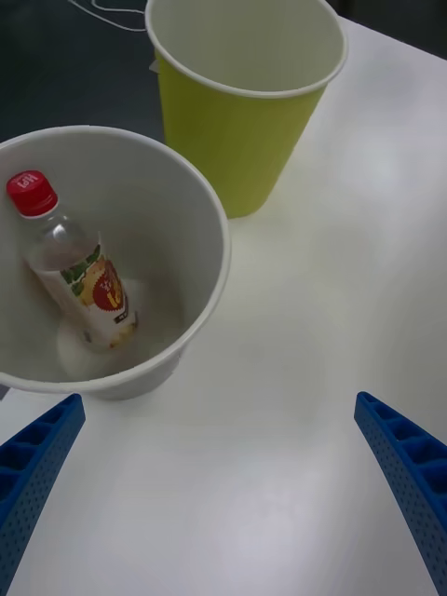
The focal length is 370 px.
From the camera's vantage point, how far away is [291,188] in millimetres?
595

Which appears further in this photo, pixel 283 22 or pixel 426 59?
pixel 426 59

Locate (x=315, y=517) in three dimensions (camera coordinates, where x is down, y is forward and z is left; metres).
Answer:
(0.243, 0.406, -0.104)

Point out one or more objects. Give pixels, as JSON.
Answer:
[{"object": "dark gray tapered paper bin", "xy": [200, 280]}]

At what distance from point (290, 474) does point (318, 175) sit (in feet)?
1.51

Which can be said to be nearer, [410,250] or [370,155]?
[410,250]

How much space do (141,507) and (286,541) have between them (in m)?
0.16

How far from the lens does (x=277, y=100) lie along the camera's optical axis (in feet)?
1.10

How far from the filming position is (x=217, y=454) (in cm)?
42.2

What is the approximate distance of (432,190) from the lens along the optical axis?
0.63 meters

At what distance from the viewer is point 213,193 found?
11.01 inches

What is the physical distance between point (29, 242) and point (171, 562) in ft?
1.14

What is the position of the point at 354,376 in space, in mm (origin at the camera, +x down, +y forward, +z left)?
(100, 478, -173)

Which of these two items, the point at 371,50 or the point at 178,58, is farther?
the point at 371,50

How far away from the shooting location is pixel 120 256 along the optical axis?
16.96 inches

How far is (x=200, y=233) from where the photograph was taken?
1.034 ft

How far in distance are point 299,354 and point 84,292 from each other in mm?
280

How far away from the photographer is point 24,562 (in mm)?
366
